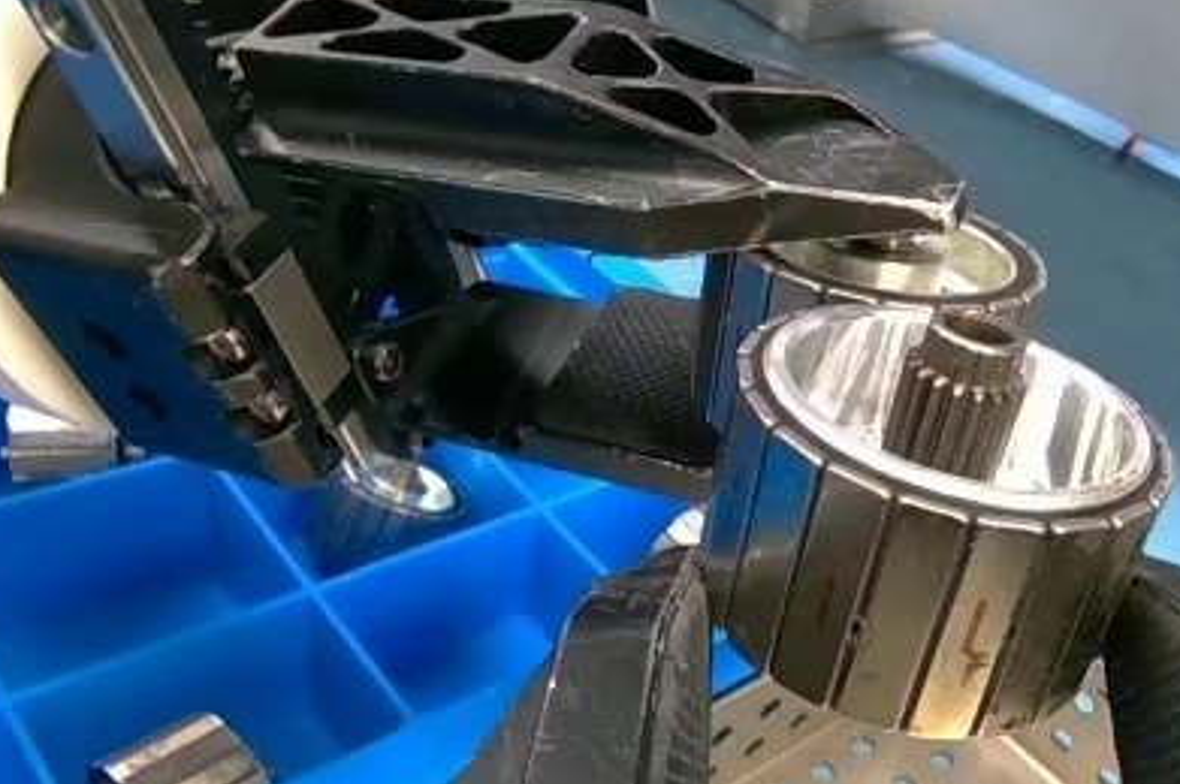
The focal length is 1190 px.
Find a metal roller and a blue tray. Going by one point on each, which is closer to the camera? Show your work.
Metal roller: pixel (921, 598), depth ≈ 8.4 cm
Blue tray: pixel (10, 628), depth ≈ 24.8 cm
Compare the depths: 8.4 < 24.8
Closer: metal roller
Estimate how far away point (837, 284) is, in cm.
10.2
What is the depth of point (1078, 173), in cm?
60.7
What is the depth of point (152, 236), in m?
0.113
